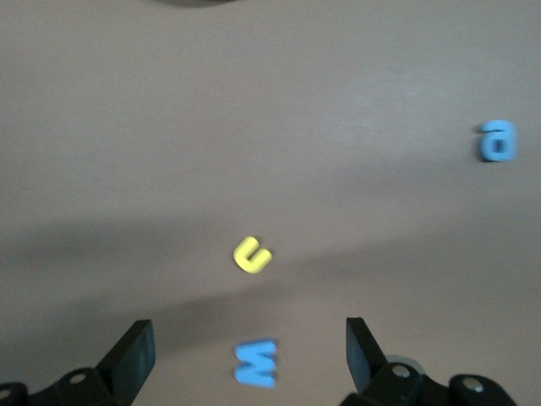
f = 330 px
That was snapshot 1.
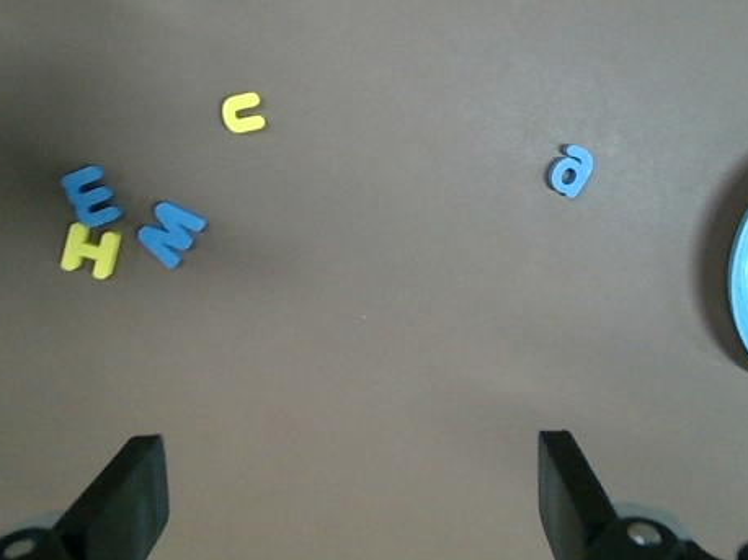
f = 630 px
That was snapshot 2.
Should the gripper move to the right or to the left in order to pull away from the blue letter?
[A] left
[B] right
B
